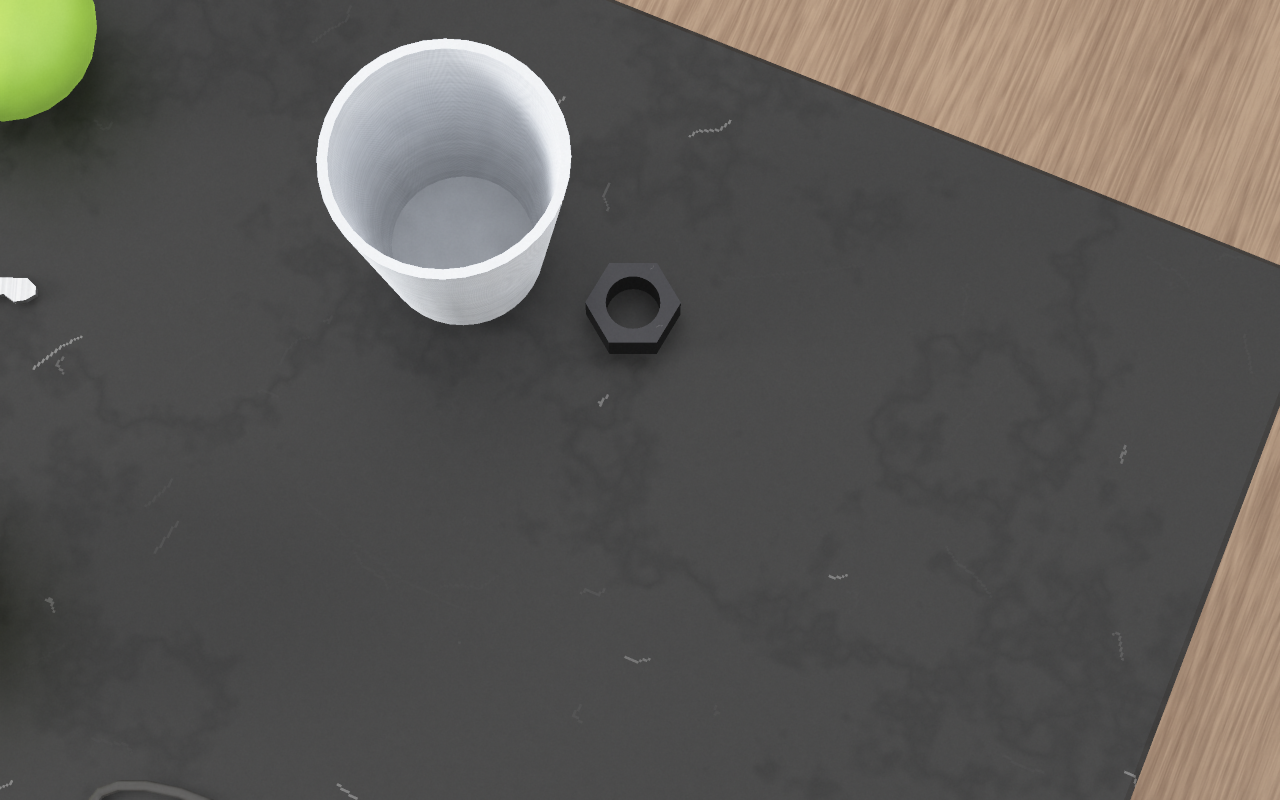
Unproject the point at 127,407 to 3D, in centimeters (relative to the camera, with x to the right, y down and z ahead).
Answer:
(-16.0, 0.2, 81.4)

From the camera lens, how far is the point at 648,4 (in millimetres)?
1657

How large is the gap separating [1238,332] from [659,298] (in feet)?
0.60

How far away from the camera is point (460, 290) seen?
2.484 feet

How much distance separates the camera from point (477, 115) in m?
0.79

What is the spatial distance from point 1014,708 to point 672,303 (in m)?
0.16

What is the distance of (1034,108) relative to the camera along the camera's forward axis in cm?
163.8

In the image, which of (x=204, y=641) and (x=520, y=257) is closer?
(x=520, y=257)

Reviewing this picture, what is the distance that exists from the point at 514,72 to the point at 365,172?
2.43 inches

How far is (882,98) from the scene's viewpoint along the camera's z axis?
5.382ft

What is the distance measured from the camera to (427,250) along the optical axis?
2.699 feet

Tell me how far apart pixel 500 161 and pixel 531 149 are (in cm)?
2.9

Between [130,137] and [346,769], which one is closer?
[346,769]

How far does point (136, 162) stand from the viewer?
2.738 feet

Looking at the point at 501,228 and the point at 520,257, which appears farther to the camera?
the point at 501,228

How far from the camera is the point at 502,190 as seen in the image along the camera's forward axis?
82.8 cm

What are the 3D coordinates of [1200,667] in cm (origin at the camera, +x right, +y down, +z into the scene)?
(33.2, 15.9, 155.0)
